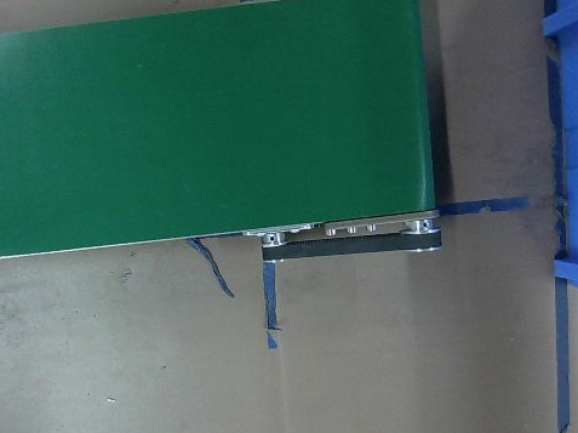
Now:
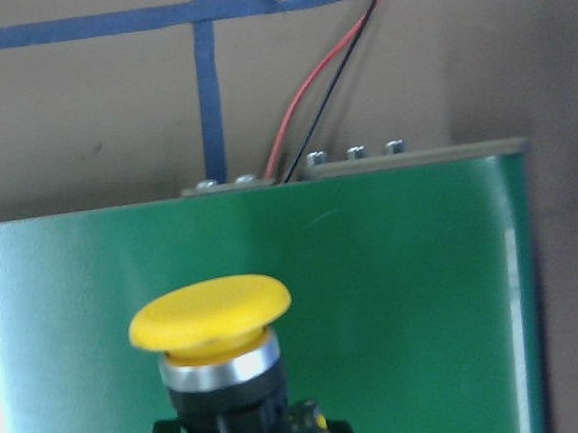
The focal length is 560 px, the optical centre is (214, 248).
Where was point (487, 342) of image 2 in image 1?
[398, 91]
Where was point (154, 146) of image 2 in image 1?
[209, 2]
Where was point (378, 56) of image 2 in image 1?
out of view
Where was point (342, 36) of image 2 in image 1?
out of view
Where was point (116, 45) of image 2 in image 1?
out of view
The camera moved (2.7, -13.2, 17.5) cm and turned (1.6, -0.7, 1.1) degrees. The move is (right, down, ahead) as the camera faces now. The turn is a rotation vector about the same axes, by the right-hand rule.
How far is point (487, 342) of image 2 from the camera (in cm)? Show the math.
Match in image 1: (398, 91)
Lens distortion: small
With the camera's turn undone = (398, 91) rotated by (-1.6, 0.7, -1.1) degrees = (401, 104)
Shift in y = 104 - 342 = -238 px
Pixels from centre = 104 - 248 = -144 px
Depth = (focal length × move down - pixels from centre × move ahead) / shift = (560 × (-13.2) - (-144) × 17.5) / (-238) = (-7392 - (-2520)) / (-238) = -4872 / (-238) = 20.5 cm
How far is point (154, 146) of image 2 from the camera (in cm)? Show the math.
Match in image 1: (209, 2)
Lens distortion: small
With the camera's turn undone = (209, 2) rotated by (-1.6, 0.7, -1.1) degrees = (211, 21)
Shift in y = 21 - 146 = -125 px
Pixels from centre = 21 - 248 = -227 px
Depth = (focal length × move down - pixels from centre × move ahead) / shift = (560 × (-13.2) - (-227) × 17.5) / (-125) = (-7392 - (-3972.5)) / (-125) = -3419.5 / (-125) = 27.4 cm
